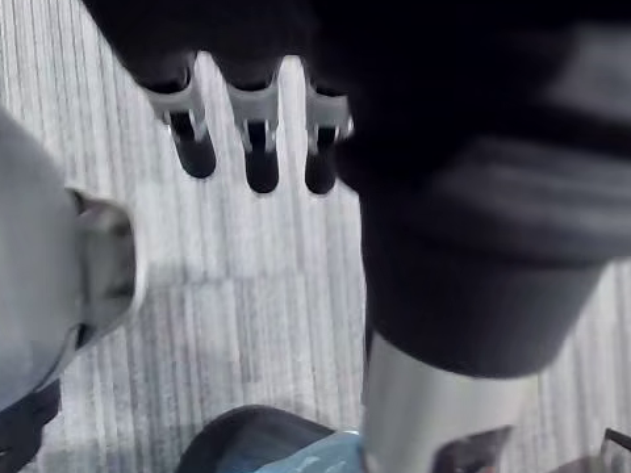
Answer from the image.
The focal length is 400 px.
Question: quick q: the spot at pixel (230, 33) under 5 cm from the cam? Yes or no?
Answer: No

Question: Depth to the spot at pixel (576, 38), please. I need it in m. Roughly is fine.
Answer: Close to 0.04 m.

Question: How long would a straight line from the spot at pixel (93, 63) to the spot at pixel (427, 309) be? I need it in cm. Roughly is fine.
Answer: They're about 44 cm apart.

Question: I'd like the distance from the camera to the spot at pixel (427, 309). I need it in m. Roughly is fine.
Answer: The camera is 0.07 m from the spot at pixel (427, 309).

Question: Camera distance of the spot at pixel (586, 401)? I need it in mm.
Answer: The depth is 698 mm.

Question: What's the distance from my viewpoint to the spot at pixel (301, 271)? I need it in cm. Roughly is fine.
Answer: It's roughly 47 cm from the lens.

